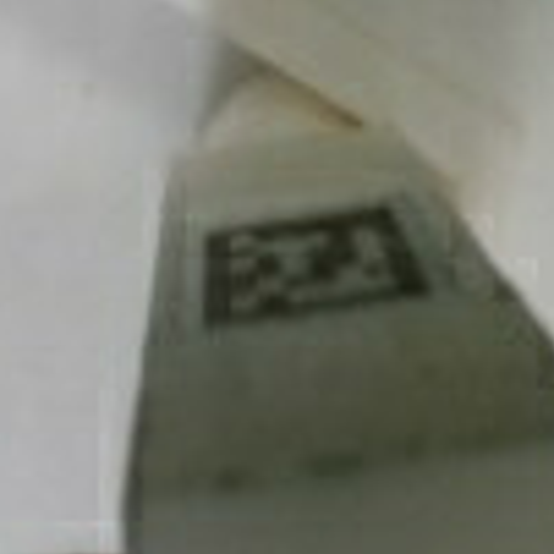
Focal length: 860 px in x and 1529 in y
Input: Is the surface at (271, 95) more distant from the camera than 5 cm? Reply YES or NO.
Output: YES.
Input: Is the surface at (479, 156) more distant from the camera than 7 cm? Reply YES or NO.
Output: YES.
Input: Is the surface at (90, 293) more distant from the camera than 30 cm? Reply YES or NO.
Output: NO.
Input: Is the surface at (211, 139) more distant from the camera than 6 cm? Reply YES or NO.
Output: YES.
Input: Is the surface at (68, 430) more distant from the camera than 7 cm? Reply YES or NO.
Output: YES.
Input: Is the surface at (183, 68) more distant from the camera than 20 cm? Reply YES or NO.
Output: NO.
